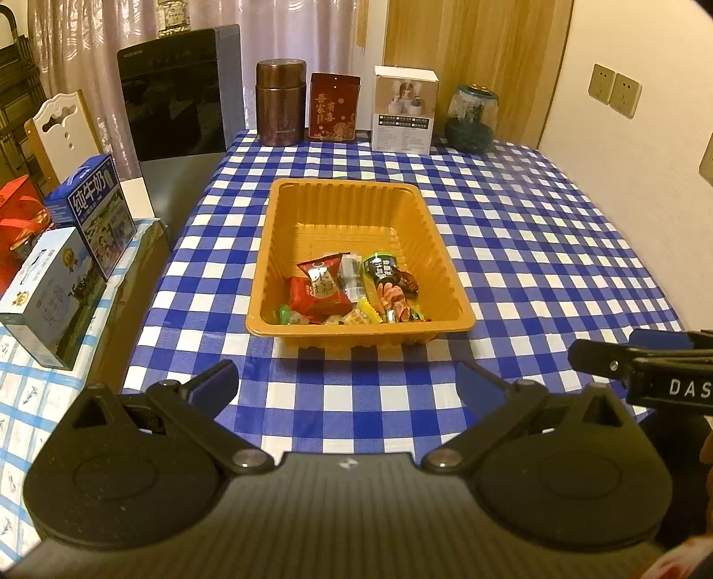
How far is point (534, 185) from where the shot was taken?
2.175 feet

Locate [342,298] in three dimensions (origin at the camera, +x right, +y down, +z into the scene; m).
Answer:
(-0.005, 0.017, 0.356)

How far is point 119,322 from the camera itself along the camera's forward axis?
0.733 m

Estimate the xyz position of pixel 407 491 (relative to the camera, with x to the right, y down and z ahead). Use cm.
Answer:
(1.1, 3.8, 5.1)

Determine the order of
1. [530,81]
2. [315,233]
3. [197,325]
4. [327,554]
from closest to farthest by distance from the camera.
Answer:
[327,554] → [197,325] → [315,233] → [530,81]

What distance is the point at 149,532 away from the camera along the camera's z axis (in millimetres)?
35

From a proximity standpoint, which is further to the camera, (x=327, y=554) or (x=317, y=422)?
(x=317, y=422)

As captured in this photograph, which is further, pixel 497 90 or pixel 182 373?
pixel 497 90

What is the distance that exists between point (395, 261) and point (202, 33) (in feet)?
2.541

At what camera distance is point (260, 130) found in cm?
68.3

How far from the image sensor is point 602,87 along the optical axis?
51.8 cm

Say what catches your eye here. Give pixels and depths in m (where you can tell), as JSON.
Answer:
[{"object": "clear-wrapped dark bar", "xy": [350, 274]}, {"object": "orange ribbed tray", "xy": [352, 191], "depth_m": 0.476}, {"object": "black appliance", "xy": [174, 98], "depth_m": 0.733}, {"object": "black-and-green packet", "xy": [383, 271], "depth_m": 0.413}, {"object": "white carton", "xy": [403, 113], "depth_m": 0.644}, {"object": "red packet", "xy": [318, 298], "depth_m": 0.345}]

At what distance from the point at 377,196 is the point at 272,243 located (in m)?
0.191

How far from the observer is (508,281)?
17.21 inches

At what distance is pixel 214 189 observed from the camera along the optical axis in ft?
1.818

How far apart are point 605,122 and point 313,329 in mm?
817

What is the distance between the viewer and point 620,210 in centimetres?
55.5

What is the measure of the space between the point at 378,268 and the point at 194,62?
0.762 metres
